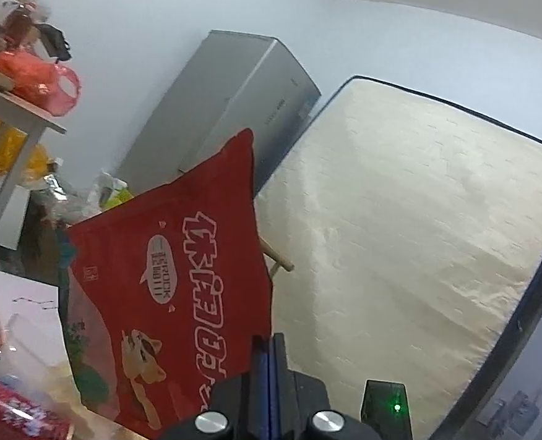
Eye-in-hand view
How much farther from the camera is the grey fridge at column 224, row 107 than the mattress at column 409, row 249?
Answer: 0.9 feet
How much more distant than the red can at column 17, row 425 is the surface at column 387, row 131?
Answer: 5.5 feet
which is nearer, the surface at column 357, row 309 or the surface at column 258, row 172
Answer: the surface at column 357, row 309
Estimate depth: the surface at column 47, row 204.
Answer: 5.0 feet
